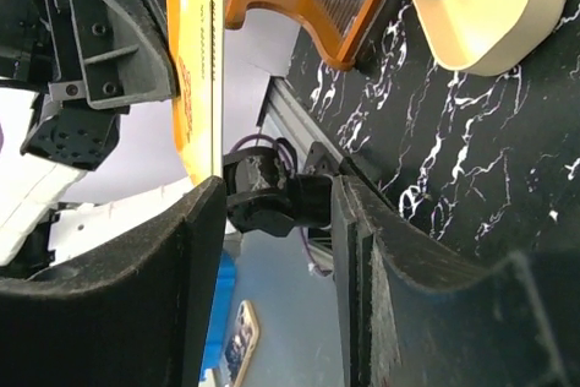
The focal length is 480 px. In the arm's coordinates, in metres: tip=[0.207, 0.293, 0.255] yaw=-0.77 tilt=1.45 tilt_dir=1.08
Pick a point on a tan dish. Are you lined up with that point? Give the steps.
Tan dish: at (501, 10)
Going straight down, the gripper lands: right of the picture
Error right in the picture ≈ -0.082 m
Error up in the picture ≈ 0.187 m
Picture right, in the arm's axes = (cos(yaw), sin(yaw)) = (cos(-0.77), sin(-0.77)) = (0.718, -0.696)
Picture up, in the arm's axes = (-sin(yaw), cos(yaw)) = (0.696, 0.718)
Move = error right × picture right + error up × picture up = -0.082 × (0.718, -0.696) + 0.187 × (0.696, 0.718) = (0.071, 0.191) m
Target = tip + move = (0.207, 0.293) + (0.071, 0.191) = (0.278, 0.484) m
Length of the move = √(0.071² + 0.191²) = 0.204 m
Lined up (within 0.02 m)? 0.204 ≥ 0.02, so no
